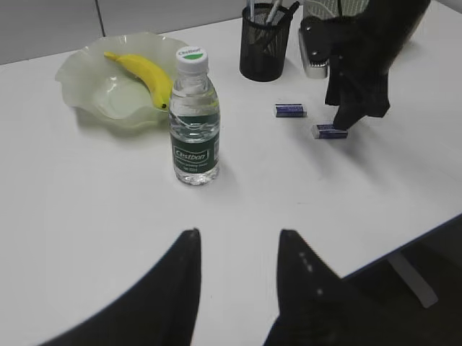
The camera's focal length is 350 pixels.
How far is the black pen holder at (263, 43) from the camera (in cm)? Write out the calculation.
Actual size ≈ 7.4 cm
Opposite edges: (241, 41), (287, 43)
Size in the image = √((287 − 241)² + (43 − 41)²) = 46 px
Depth = focal length × actual size ÷ size in the image = 350 × 7.4 ÷ 46 = 56.3 cm
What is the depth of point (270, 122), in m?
0.538
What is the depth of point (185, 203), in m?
0.430
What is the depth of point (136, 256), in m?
0.380
